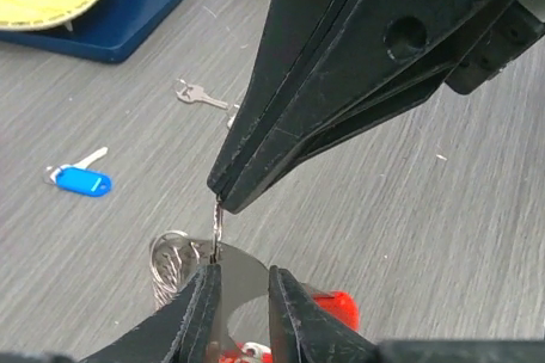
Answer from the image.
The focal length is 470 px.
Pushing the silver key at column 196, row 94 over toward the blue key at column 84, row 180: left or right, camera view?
left

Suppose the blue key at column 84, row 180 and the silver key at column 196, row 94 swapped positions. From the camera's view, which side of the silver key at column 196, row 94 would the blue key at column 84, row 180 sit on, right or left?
right

